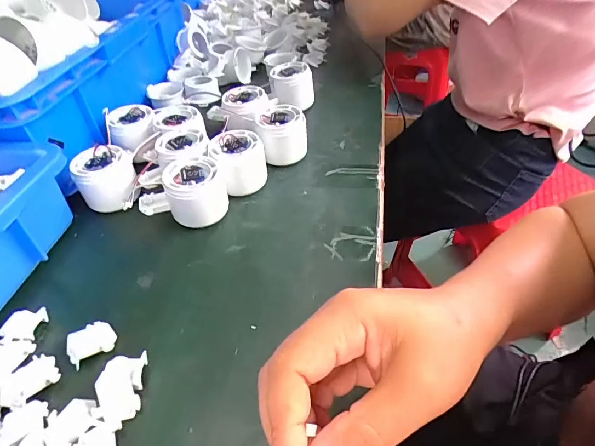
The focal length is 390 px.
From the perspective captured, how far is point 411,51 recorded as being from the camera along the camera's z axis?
1.489 metres

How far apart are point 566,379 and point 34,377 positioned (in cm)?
47.2

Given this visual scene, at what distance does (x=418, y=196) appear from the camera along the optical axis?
0.752m

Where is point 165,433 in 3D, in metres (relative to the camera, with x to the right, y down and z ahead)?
(-0.086, 0.136, 0.250)

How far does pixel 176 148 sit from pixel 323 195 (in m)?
0.162

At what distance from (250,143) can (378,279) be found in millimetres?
190

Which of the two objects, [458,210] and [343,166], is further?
[458,210]

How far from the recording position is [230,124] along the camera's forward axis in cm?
47.0

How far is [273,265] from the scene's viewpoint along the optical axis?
351mm

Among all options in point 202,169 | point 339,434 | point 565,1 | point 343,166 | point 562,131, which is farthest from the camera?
point 562,131

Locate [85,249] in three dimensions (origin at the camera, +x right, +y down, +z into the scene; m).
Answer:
(-0.210, 0.026, 0.382)

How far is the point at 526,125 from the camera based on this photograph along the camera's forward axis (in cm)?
64.3

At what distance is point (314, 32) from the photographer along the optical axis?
0.735 meters

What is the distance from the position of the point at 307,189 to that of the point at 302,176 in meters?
0.024

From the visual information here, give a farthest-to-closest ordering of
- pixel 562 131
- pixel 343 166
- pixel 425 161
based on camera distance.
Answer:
pixel 425 161, pixel 562 131, pixel 343 166

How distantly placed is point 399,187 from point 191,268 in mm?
506

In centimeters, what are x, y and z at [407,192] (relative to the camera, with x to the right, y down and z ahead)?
(21.3, -6.0, 74.5)

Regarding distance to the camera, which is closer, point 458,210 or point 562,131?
point 562,131

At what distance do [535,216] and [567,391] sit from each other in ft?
0.570

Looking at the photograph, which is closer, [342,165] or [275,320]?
[275,320]

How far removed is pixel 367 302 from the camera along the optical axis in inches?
7.14

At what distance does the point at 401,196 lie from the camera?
0.753 metres

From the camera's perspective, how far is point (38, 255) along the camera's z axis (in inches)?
13.43
